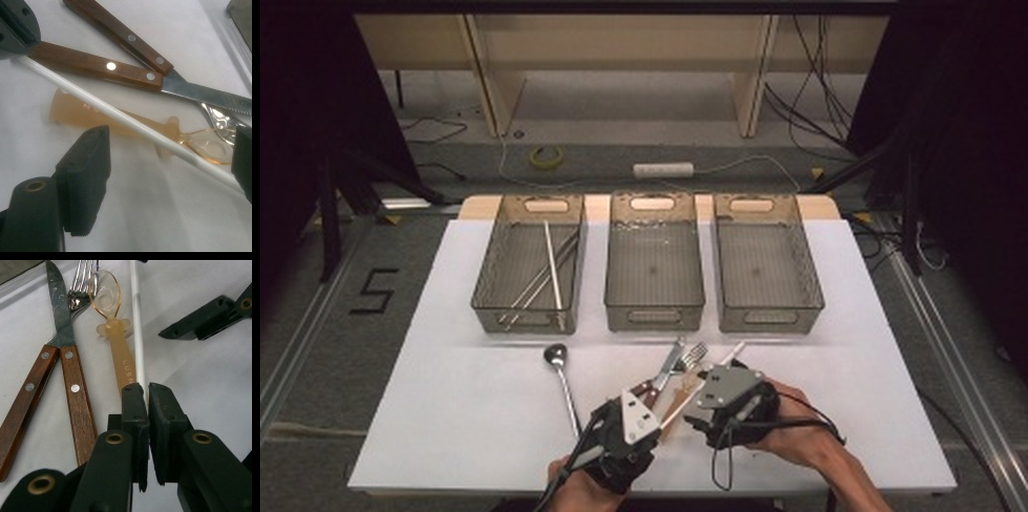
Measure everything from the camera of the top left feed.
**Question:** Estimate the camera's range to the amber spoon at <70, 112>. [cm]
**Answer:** 13.2

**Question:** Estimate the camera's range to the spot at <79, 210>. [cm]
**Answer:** 6.9

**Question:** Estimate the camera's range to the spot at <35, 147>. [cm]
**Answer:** 13.6

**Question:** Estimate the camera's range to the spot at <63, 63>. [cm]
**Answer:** 15.0

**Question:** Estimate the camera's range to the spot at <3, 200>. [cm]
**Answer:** 12.4

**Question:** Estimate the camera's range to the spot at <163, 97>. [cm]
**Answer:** 16.6

